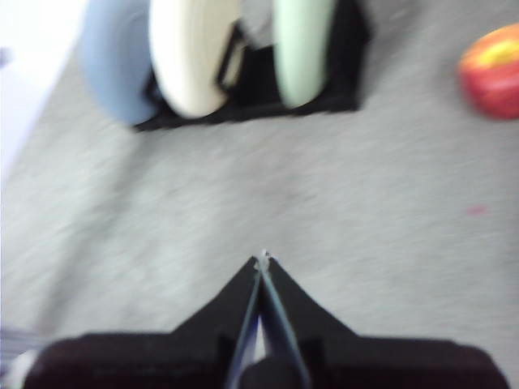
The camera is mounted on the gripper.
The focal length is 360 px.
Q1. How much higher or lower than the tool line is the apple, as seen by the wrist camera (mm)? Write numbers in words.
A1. sixty-two millimetres up

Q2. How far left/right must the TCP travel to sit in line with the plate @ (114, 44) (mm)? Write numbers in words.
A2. one hundred ninety millimetres left

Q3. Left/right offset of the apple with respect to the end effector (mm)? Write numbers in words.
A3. one hundred eighty-four millimetres right

